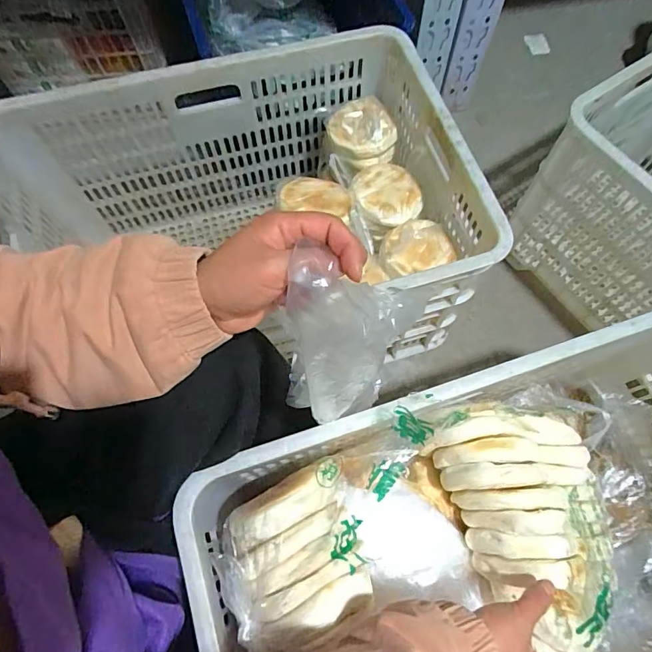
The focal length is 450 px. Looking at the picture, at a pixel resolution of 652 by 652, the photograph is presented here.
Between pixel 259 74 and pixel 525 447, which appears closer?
pixel 525 447

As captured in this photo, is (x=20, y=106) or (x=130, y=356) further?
(x=20, y=106)

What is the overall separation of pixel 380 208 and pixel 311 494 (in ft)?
1.372

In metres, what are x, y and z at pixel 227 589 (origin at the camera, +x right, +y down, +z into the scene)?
(-0.085, 0.229, 0.392)

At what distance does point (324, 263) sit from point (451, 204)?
0.397 meters

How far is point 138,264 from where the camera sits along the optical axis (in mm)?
295

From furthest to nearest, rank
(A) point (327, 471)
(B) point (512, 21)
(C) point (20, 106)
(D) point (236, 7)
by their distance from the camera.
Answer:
(B) point (512, 21) → (D) point (236, 7) → (C) point (20, 106) → (A) point (327, 471)

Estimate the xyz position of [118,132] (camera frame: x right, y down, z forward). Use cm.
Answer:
(-31.3, -29.2, 69.8)

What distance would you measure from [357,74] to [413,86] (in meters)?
0.092

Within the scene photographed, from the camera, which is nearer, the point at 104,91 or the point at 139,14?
the point at 104,91

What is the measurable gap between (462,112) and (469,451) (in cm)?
82.3

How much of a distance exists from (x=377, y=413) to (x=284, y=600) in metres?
0.183

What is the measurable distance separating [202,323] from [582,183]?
2.023ft

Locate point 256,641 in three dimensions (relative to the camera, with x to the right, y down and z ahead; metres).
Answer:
(-0.061, 0.275, 0.391)

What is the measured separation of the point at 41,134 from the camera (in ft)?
2.189

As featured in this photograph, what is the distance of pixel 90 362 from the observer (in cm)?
29.8

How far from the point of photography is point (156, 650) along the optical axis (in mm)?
394

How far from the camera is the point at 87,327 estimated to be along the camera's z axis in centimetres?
28.7

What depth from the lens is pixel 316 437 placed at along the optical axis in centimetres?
43.9

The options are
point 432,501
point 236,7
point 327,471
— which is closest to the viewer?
point 327,471

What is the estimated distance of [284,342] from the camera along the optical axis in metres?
0.499

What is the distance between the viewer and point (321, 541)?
408mm

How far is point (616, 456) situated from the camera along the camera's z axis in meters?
0.656
